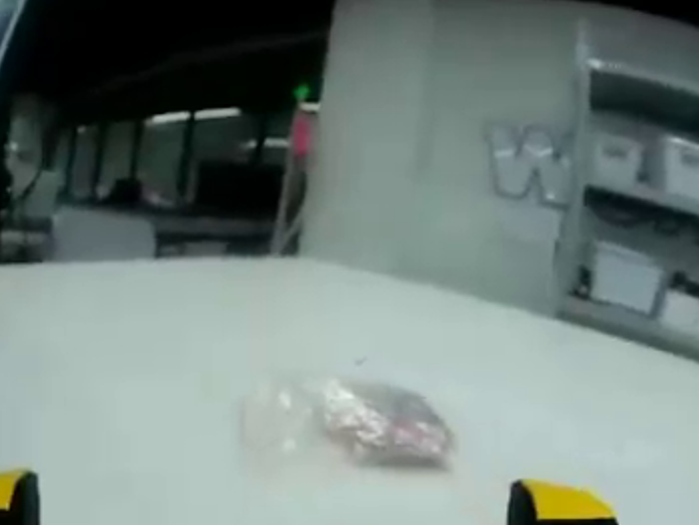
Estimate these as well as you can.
The spot at x=451, y=103 has a depth from the camera of 2.65 meters.
Seen from the camera, the spot at x=477, y=263 lies further off than the white table seen at x=95, y=371 by about 2.32 meters.
The photo places the sealed resealable bag seen at x=351, y=419 at a depth of 0.25 meters.
Looking through the camera, the spot at x=379, y=313 is about 0.64 meters away.
In the real scene, the sealed resealable bag seen at x=351, y=419 and the white table seen at x=95, y=371 are separated by 0.19 meters, point to point.
Comparing how far the spot at x=531, y=91 and the spot at x=361, y=157 are from the camera, the nearer is the spot at x=531, y=91.
In camera coordinates, the spot at x=381, y=363 has a depth of 0.41 meters.
